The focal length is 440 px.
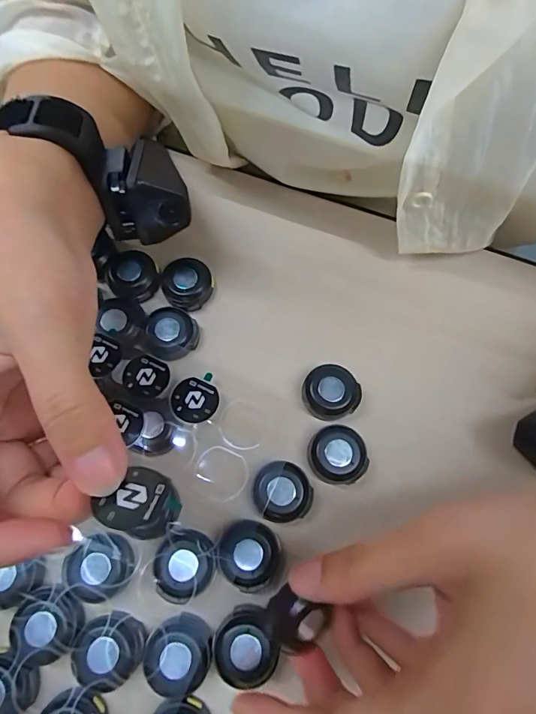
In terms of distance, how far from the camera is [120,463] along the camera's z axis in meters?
0.14

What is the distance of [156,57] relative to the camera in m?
0.19

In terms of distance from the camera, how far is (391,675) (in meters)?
0.17

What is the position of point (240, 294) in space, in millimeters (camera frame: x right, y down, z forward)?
(-17, -38, 264)

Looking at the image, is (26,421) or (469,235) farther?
(469,235)

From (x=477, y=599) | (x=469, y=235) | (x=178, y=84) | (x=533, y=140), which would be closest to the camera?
(x=477, y=599)

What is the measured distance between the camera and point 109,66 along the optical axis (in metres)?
0.24

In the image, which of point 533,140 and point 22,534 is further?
point 533,140

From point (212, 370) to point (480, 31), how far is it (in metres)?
0.18

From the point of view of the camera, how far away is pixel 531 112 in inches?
6.59

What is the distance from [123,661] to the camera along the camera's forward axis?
0.628ft

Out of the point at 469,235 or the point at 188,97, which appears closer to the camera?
the point at 188,97

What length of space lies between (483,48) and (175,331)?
18.0cm

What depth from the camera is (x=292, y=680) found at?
18.6 cm

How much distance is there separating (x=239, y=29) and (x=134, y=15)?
43 millimetres

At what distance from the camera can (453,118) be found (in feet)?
0.60

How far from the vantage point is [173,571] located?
0.664 feet

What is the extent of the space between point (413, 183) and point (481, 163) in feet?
0.10

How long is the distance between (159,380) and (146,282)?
0.06 metres

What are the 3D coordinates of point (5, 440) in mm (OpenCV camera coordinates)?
(-97, 31, 162)

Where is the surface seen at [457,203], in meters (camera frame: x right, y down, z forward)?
(0.098, -0.079, 0.224)

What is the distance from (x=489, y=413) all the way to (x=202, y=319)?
0.17 metres

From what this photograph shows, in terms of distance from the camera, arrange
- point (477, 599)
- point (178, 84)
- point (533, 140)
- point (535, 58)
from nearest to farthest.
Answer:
1. point (477, 599)
2. point (535, 58)
3. point (533, 140)
4. point (178, 84)
